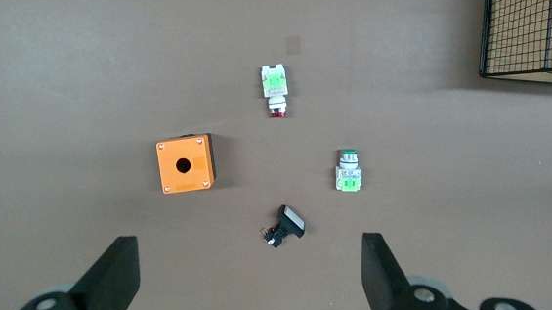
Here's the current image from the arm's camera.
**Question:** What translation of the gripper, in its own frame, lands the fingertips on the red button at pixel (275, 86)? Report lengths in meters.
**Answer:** The hand-frame displacement from the fingertips to the red button at pixel (275, 86) is 0.007 meters to the right, 0.045 meters up and 0.438 meters forward.

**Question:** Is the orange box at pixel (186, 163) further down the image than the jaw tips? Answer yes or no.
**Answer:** No.

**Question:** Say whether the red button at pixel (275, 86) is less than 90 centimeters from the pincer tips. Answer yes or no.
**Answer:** Yes.

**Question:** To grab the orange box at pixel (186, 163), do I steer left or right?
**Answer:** Left for the orange box at pixel (186, 163).

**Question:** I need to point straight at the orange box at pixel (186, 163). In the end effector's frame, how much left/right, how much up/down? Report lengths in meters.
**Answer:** To line the gripper up with the orange box at pixel (186, 163) in its own frame, it should move 0.124 meters to the left and 0.067 meters down.

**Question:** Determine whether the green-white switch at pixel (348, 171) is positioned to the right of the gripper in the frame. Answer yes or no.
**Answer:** Yes.

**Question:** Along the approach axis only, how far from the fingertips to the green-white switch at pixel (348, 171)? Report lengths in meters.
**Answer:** Around 0.424 meters to go.

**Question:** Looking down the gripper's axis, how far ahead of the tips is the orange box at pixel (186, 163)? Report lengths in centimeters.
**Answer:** Approx. 39.2 centimeters.

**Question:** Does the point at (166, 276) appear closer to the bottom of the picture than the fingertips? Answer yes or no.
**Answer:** Yes.

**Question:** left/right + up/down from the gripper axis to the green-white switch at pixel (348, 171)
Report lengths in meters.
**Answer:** You'd move 0.122 meters to the right and 0.087 meters down.

